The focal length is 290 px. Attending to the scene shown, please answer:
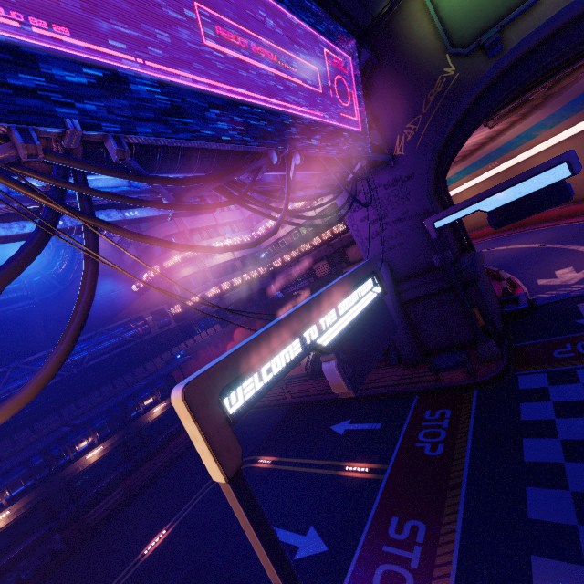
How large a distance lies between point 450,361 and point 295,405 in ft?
33.0

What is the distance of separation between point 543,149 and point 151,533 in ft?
152

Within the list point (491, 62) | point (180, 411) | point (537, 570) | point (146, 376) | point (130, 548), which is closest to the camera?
point (180, 411)

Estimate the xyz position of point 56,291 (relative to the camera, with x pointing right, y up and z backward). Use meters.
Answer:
(-18.97, 0.04, -23.48)

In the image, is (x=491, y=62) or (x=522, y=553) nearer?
(x=522, y=553)

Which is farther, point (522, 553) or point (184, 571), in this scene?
point (184, 571)

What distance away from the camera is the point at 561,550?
631 centimetres

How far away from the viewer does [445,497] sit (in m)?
8.66

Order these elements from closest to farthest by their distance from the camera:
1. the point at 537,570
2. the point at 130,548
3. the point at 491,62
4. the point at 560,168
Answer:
the point at 537,570
the point at 560,168
the point at 491,62
the point at 130,548

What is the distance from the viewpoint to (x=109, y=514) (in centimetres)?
1727

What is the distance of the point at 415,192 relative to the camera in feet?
50.2

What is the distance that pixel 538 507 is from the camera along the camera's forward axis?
7.27 m

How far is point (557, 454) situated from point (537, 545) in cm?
283

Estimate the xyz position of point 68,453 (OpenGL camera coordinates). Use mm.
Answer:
(-14983, -10877, -19609)

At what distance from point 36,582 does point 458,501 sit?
20240mm

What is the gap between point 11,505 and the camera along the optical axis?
55.9 feet

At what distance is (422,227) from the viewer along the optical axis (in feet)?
51.4

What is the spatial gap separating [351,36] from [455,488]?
52.5 feet

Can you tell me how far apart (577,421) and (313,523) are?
9014 millimetres

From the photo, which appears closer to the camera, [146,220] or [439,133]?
[146,220]

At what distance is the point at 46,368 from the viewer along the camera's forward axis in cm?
363

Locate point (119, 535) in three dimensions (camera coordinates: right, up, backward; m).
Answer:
(-8.91, -12.52, -15.04)

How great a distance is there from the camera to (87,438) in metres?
20.7
